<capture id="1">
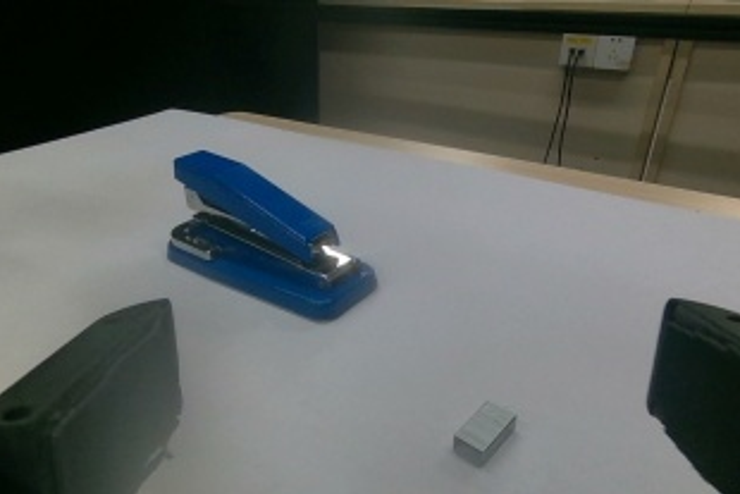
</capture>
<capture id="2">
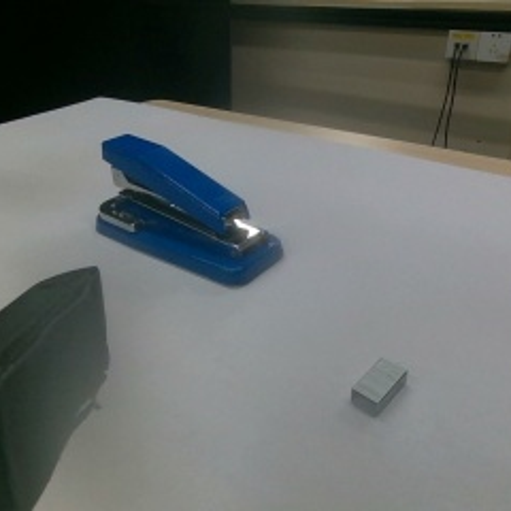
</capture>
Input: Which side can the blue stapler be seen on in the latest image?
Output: Left
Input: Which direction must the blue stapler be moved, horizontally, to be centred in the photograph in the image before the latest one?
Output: Right
